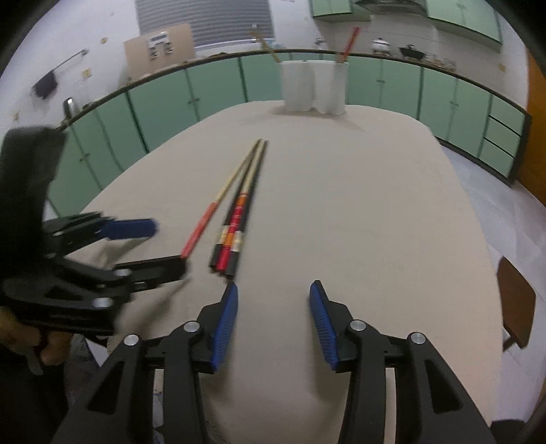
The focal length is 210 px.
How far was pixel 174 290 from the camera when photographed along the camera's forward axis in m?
0.139

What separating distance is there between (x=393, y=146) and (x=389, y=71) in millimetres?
2143

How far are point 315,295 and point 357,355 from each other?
47 millimetres

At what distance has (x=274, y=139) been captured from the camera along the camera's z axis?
0.307m

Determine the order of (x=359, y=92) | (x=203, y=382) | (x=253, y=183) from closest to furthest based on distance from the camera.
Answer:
(x=203, y=382)
(x=253, y=183)
(x=359, y=92)

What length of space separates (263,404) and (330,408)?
3.5 centimetres

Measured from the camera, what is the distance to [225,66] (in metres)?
1.178

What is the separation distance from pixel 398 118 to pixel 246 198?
17.32 inches

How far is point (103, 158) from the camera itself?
40.00 inches

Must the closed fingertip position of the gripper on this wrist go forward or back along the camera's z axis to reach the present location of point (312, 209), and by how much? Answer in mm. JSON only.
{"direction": "forward", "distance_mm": 54}

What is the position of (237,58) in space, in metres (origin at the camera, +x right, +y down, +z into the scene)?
(-0.269, -1.337, 1.186)

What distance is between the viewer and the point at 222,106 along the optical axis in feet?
4.544

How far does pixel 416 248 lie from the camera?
0.139 m

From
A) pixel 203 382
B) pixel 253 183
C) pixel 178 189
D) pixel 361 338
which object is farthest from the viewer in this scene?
pixel 178 189

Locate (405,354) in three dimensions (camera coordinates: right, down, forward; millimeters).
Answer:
(52, 47, 59)

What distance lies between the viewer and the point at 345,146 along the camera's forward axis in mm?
269

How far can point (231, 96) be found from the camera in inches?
53.78

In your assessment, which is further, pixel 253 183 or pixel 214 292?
pixel 253 183

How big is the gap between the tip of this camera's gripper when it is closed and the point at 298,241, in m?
0.046

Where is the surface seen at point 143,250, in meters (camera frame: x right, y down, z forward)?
(-0.123, 0.017, 0.172)

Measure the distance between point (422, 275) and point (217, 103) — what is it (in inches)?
65.85

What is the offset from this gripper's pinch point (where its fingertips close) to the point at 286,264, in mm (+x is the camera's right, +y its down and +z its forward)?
(9, -14, 17)

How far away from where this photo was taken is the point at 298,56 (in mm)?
1404

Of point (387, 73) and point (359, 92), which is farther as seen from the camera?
point (359, 92)

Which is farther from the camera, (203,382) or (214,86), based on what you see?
(214,86)

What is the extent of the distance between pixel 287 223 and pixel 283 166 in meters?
0.098

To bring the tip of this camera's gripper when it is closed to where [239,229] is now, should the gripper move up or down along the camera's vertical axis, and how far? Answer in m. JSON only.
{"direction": "up", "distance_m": 0.039}
